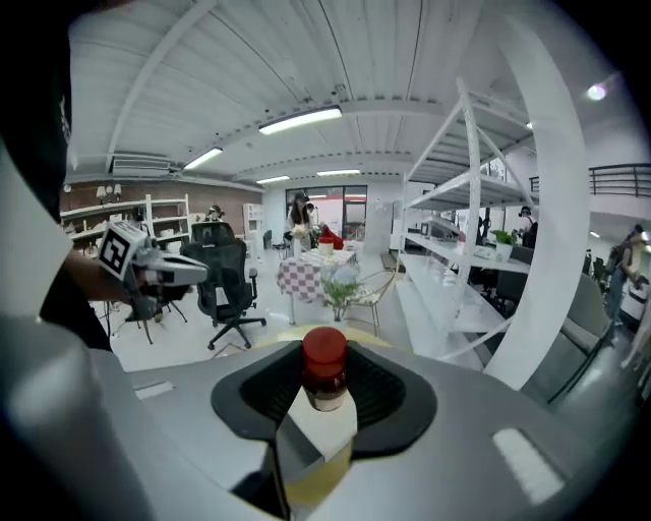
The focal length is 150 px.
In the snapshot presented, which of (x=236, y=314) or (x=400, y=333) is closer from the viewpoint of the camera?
(x=236, y=314)

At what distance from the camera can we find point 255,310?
198.0 centimetres

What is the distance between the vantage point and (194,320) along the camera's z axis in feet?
5.222

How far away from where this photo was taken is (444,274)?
5.101 ft

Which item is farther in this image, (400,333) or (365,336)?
(400,333)

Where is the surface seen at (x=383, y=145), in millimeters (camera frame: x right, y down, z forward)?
(1289, -2633, 2766)

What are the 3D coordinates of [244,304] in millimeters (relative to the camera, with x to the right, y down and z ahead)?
(-727, 366, 1261)

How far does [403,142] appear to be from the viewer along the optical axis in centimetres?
253.3

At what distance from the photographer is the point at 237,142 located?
218.6 cm

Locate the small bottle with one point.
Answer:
(326,357)

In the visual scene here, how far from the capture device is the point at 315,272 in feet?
4.633

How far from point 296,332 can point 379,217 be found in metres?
5.142

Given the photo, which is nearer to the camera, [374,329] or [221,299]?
[221,299]

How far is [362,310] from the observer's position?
2.022 meters

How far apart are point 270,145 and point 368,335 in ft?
12.822

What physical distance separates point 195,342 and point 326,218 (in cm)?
496.6

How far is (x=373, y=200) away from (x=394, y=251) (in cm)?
190.4

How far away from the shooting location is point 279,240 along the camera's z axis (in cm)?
588.6
